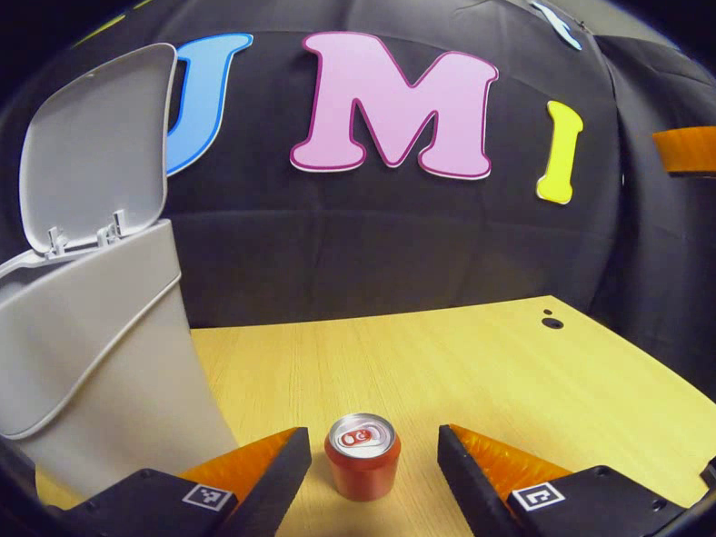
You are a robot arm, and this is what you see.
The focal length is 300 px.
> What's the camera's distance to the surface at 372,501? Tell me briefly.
Looks like 206 millimetres.
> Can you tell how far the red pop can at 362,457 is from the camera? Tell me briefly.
Depth: 174 millimetres.
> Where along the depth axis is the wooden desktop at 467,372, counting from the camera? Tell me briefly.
The wooden desktop at 467,372 sits about 427 millimetres away.
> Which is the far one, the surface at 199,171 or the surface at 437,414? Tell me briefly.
That would be the surface at 199,171.
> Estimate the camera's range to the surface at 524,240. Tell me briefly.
587 millimetres or so.
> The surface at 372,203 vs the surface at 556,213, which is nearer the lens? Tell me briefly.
That would be the surface at 372,203.
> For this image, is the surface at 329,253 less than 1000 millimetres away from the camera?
yep
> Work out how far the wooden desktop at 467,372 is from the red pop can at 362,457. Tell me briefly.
Roughly 312 millimetres.
